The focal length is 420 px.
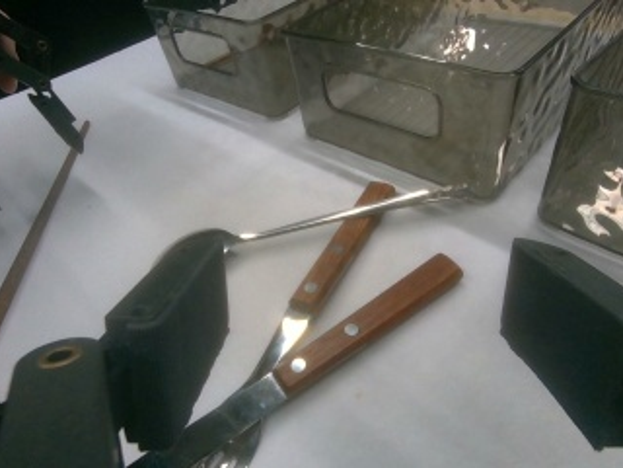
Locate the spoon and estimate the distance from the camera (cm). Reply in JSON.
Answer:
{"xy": [306, 223], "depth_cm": 23.8}

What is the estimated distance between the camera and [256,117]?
13.78 inches

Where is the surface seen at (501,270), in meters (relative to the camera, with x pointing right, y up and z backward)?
(0.093, -0.018, -0.204)

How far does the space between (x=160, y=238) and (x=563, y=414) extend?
22.5 cm

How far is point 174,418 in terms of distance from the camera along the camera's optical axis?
7.1 cm

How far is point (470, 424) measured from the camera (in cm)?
15.7

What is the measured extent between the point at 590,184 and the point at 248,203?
7.38 inches

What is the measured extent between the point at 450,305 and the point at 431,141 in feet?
0.307

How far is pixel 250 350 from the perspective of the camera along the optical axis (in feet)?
0.643

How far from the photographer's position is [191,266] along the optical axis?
3.32 inches

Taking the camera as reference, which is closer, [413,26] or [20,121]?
[413,26]

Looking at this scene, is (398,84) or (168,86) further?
(168,86)

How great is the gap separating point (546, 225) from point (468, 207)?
4.1cm

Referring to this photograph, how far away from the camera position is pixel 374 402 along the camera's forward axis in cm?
16.9

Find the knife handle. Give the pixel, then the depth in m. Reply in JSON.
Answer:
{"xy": [337, 256], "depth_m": 0.210}

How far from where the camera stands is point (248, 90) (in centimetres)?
33.9

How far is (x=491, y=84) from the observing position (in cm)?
18.9

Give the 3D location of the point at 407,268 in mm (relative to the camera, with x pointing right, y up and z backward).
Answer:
(49, -17, -214)

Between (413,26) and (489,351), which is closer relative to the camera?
(489,351)
